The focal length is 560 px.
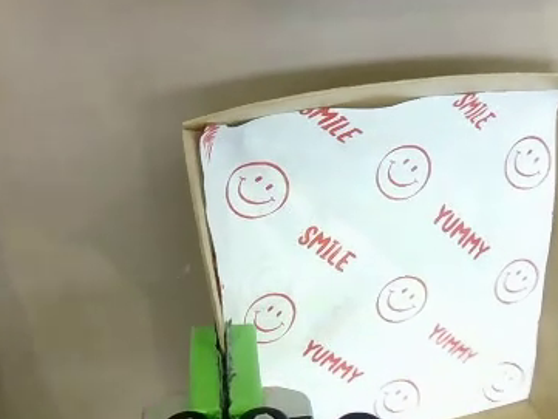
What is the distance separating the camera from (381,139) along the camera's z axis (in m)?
0.15

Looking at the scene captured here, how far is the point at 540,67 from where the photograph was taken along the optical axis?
0.16m

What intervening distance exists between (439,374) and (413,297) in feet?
0.12

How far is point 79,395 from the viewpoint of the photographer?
186mm

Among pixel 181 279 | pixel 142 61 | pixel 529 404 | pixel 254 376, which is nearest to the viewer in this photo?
pixel 254 376

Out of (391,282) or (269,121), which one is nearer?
(269,121)

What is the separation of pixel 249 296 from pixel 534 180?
0.312 ft

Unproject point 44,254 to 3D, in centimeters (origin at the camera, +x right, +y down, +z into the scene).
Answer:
(-7.4, 1.5, 16.6)

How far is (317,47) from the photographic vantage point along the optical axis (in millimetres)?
154

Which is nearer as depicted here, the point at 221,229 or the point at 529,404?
the point at 221,229

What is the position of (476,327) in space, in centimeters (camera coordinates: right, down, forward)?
(6.8, 4.0, 18.1)

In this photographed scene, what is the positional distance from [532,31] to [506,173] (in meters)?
0.05

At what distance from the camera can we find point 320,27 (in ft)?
0.50

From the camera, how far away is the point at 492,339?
0.18m

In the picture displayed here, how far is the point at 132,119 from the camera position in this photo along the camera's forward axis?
15.5 centimetres

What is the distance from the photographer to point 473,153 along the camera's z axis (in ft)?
0.52

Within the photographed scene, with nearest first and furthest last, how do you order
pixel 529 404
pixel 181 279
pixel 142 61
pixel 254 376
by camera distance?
1. pixel 254 376
2. pixel 142 61
3. pixel 181 279
4. pixel 529 404

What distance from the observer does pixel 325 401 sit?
182 mm

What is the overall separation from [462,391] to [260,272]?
0.10 m

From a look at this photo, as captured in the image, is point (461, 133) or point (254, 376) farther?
point (461, 133)

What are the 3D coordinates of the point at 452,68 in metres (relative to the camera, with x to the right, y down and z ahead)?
(0.053, -0.042, 0.160)

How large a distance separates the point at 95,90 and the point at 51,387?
10.8 cm

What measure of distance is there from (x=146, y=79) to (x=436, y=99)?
0.270ft
